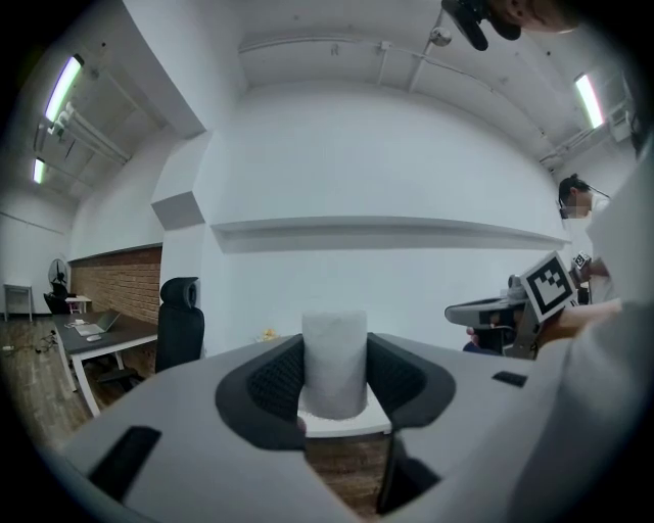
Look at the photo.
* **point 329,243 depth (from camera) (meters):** 0.936
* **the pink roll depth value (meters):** pink roll not visible
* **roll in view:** Y
